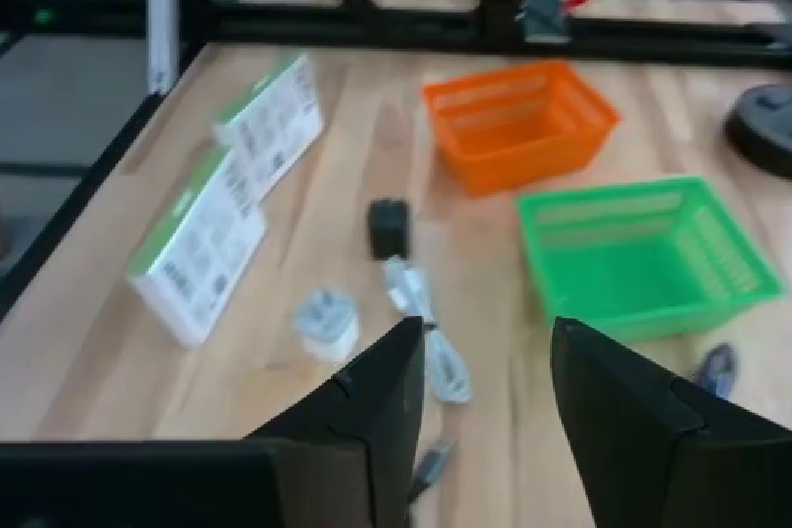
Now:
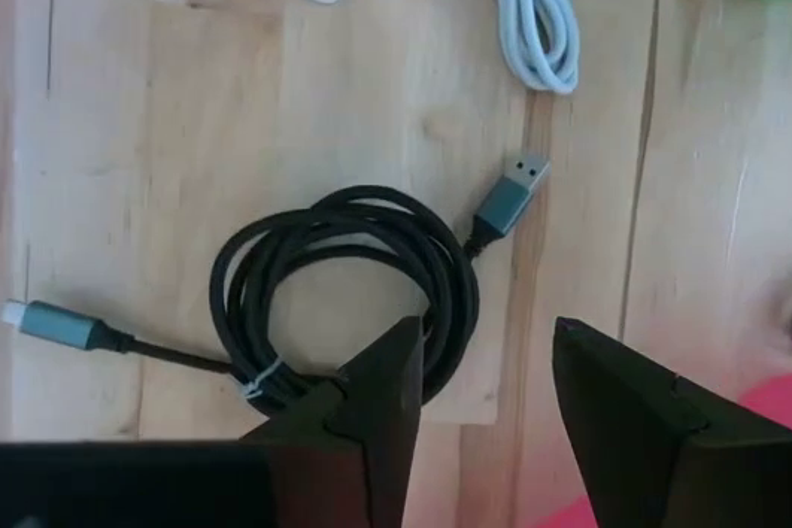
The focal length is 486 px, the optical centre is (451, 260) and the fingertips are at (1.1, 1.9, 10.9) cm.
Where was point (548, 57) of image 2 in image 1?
[451, 383]
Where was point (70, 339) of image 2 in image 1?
out of view
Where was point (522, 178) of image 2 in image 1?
[441, 448]
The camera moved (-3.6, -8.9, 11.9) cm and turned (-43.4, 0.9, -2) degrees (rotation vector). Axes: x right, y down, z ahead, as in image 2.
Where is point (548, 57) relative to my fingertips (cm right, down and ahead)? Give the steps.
Same point in image 1: (451, 383)
Lens distortion: small
Without the rotation = (451, 383) rotated by (43.4, -0.9, 2) degrees = (445, -12)
Parallax in x = 445 - 548 = -103 px
Pixels from centre = 445 - 451 = -6 px
Depth = (focal length * move right - pixels from centre * move ahead) / parallax = (486 * (-3.6) - (-6) * 11.9) / (-103) = (-1749.6 - (-71.4)) / (-103) = -1678.2 / (-103) = 16.3 cm
Right of the camera = (x - centre x) * depth / focal length = (548 - 451) * 16.3 / 486 = 3.3 cm
Down from the camera = (y - centre y) * depth / focal length = (57 - 260) * 16.3 / 486 = -6.8 cm
Offset = (right, down, depth) - fingertips = (3.3, -6.8, 16.3) - (1.1, 1.9, 10.9) = (2.2, -8.7, 5.4) cm
Between the fingers? no
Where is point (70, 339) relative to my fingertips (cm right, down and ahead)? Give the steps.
Same point in image 1: out of view, so can't triangulate
Depth ~ 16.7 cm
Right of the camera ~ -13.3 cm
Down from the camera ~ 2.8 cm
Offset = (right, down, depth) - fingertips = (-13.3, 2.8, 16.7) - (1.1, 1.9, 10.9) = (-14.4, 0.9, 5.8) cm
Between the fingers? no
